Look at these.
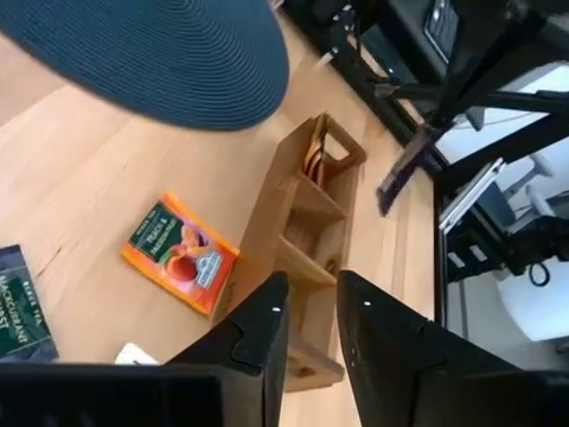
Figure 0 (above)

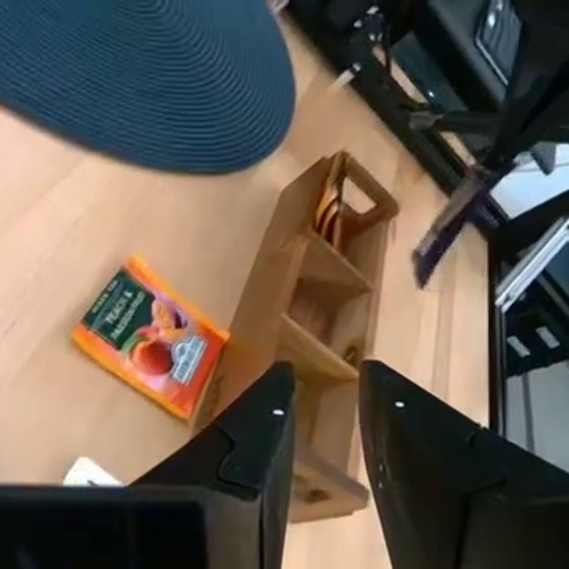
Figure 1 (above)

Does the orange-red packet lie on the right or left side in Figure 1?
Left

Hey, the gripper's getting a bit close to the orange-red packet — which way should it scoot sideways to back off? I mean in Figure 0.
Right

